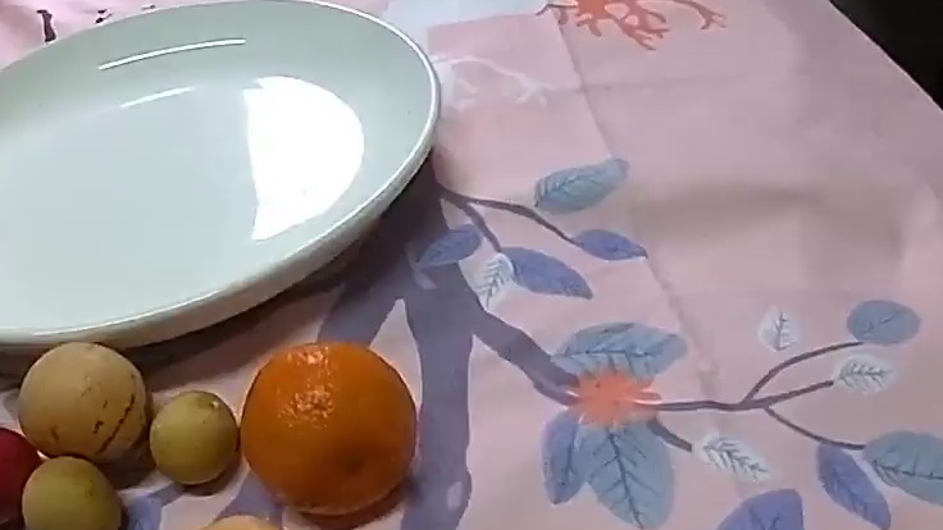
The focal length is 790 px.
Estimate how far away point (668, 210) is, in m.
0.294
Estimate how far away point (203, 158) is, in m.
0.331
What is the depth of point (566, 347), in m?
0.251
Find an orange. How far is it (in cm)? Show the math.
Location: (329, 420)
Edge pixels: (240, 429), (415, 429)
Apparent span = 415 − 240 = 175 px
Physical span ≈ 4.5 cm
Distance from the camera = focal length × physical span / apparent span = 790 × 4.5 / 175 = 20.3 cm
